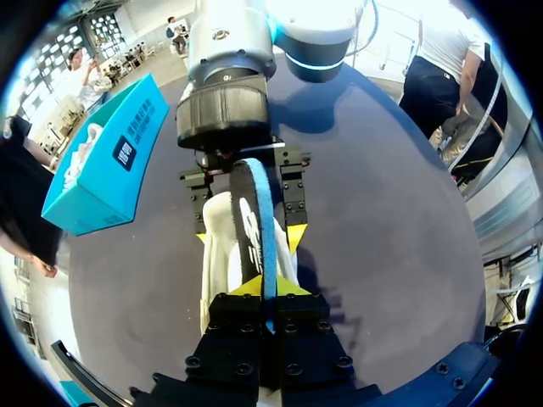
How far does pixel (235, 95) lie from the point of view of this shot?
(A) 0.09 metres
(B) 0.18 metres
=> (A) 0.09 metres
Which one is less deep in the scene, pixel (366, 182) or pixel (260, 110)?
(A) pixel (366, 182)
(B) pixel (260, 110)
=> (B) pixel (260, 110)
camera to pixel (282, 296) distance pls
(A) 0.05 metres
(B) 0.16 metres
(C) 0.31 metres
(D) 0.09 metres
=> (D) 0.09 metres
